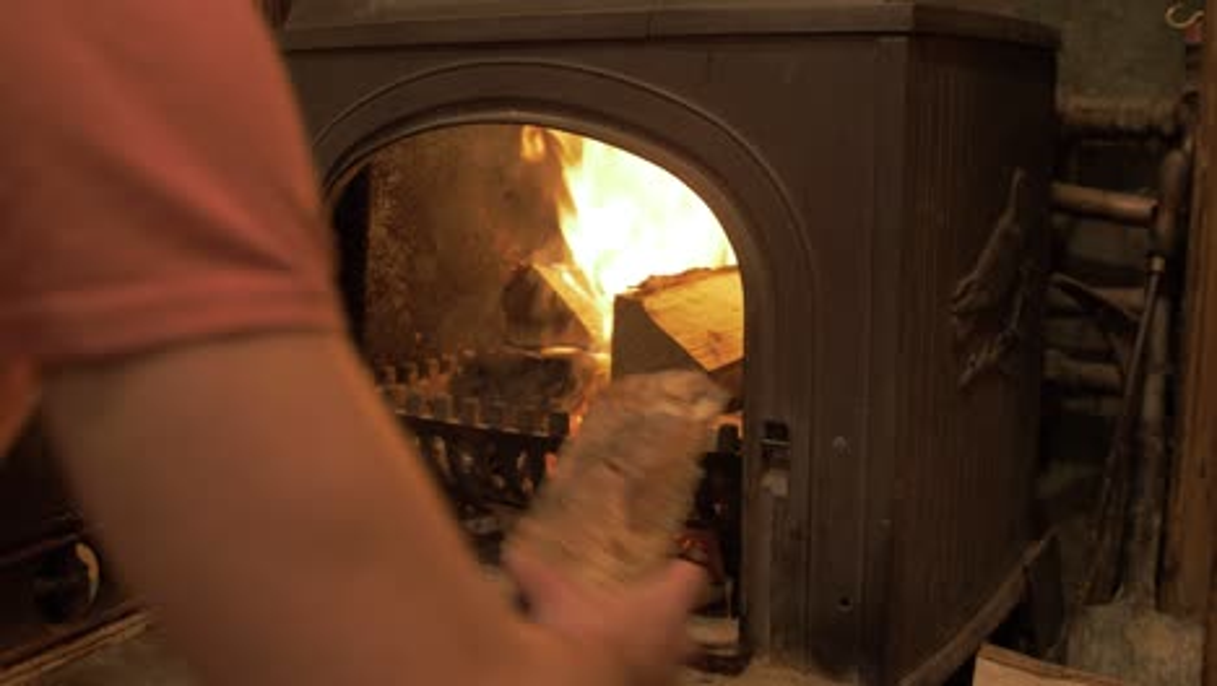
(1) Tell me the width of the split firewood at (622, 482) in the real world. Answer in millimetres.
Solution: Close to 110 mm.
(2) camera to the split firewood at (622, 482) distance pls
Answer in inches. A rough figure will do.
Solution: Estimated at 62 in.
